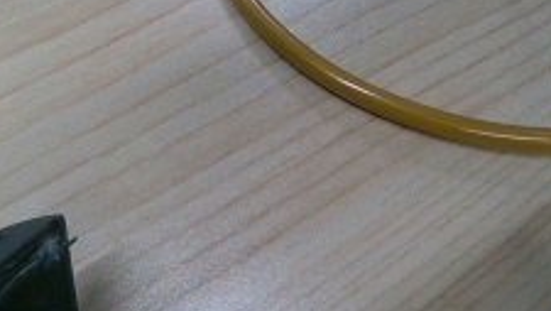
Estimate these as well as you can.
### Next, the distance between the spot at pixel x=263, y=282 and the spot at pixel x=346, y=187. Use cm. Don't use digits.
Three centimetres.

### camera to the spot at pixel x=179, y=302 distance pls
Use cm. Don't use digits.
Ten centimetres.

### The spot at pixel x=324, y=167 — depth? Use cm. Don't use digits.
Eleven centimetres.

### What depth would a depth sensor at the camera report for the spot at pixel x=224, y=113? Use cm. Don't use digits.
Twelve centimetres.

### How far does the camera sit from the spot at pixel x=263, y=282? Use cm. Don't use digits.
Ten centimetres.

